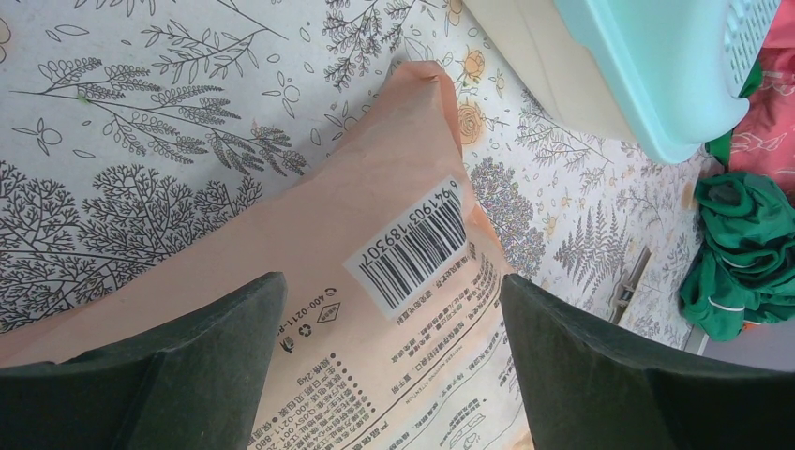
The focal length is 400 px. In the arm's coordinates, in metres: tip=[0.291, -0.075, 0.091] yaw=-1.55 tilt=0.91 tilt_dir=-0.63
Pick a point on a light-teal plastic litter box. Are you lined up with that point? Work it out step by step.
Light-teal plastic litter box: pixel (630, 66)
Where the gripper would land, going straight down: (363, 267)
Error right in the picture ≈ 0.142 m
Error up in the picture ≈ 0.091 m
Picture right, in the arm's axes = (cos(yaw), sin(yaw)) = (cos(-1.55), sin(-1.55)) = (0.021, -1.000)
Picture up, in the arm's axes = (-sin(yaw), cos(yaw)) = (1.000, 0.021)
Move = error right · picture right + error up · picture up = 0.142 · (0.021, -1.000) + 0.091 · (1.000, 0.021) = (0.094, -0.140) m
Goal = tip + move = (0.291, -0.075) + (0.094, -0.140) = (0.385, -0.215) m
Distance to move = √(0.094² + (-0.140)²) = 0.169 m
Lined up (within 0.02 m)? 0.169 ≥ 0.02, so no
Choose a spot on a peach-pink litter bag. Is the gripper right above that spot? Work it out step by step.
Peach-pink litter bag: pixel (393, 374)
Where the gripper would land, going straight down: (363, 267)
Error right in the picture ≈ 0.009 m
Error up in the picture ≈ -0.047 m
Picture right, in the arm's axes = (cos(yaw), sin(yaw)) = (cos(-1.55), sin(-1.55)) = (0.021, -1.000)
Picture up, in the arm's axes = (-sin(yaw), cos(yaw)) = (1.000, 0.021)
Move = error right · picture right + error up · picture up = 0.009 · (0.021, -1.000) + (-0.047) · (1.000, 0.021) = (-0.047, -0.010) m
Goal = tip + move = (0.291, -0.075) + (-0.047, -0.010) = (0.244, -0.085) m
Distance to move = √((-0.047)² + (-0.010)²) = 0.048 m
Lined up (within 0.02 m)? 0.048 ≥ 0.02, so no
